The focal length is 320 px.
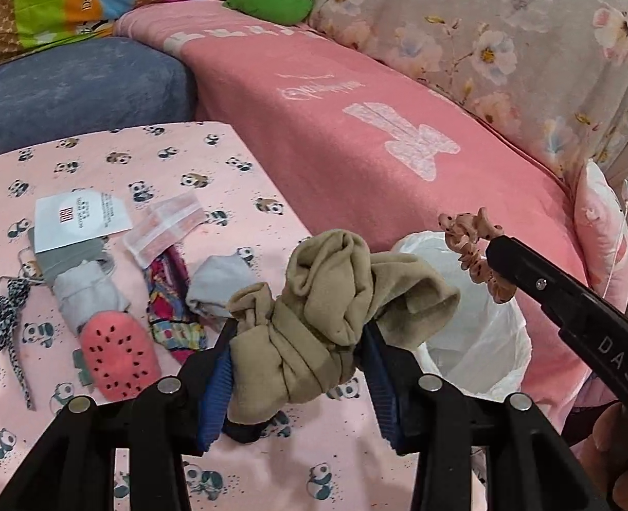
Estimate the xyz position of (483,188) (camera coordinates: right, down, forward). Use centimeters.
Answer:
(34.6, -13.1, 56.9)

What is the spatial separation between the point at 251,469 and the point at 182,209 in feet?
0.836

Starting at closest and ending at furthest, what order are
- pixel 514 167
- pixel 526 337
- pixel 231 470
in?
pixel 231 470
pixel 526 337
pixel 514 167

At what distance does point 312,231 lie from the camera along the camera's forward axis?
0.610 metres

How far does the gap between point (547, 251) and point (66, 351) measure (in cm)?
76.5

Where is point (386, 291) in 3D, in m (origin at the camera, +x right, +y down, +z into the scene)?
(0.026, 0.013, 0.112)

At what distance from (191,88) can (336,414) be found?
76.6cm

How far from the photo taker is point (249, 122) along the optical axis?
59.0 centimetres

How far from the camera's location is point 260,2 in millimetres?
895

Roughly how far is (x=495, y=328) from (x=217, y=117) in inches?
27.37

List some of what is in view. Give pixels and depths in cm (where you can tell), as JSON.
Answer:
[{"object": "red strawberry-shaped pouch", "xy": [118, 353], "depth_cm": 18.8}, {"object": "knotted tan stocking", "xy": [327, 314], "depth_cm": 10.5}, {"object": "pink panda-print table", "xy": [29, 430]}, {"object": "white paper tag", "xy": [80, 219], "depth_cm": 25.9}]

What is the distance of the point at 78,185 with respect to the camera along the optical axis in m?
0.298

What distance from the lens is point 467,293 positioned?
480mm

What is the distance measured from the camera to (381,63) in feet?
3.307

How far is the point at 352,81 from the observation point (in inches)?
27.89

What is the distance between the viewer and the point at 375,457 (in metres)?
0.238

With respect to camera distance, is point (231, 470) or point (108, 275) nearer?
point (231, 470)

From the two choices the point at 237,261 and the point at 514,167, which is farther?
the point at 514,167
